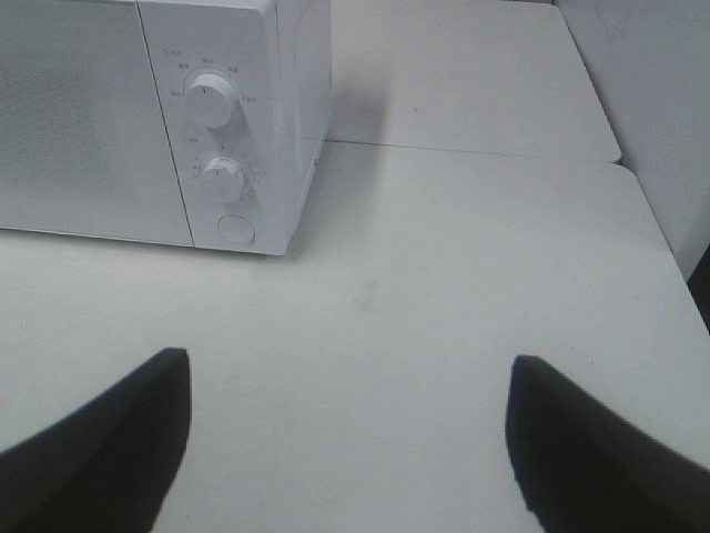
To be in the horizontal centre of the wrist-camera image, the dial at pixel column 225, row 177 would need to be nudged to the right.
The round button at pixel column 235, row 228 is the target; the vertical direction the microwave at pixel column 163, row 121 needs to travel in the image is down.
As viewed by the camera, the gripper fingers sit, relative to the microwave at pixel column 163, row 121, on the right.
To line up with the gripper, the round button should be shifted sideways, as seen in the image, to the right.
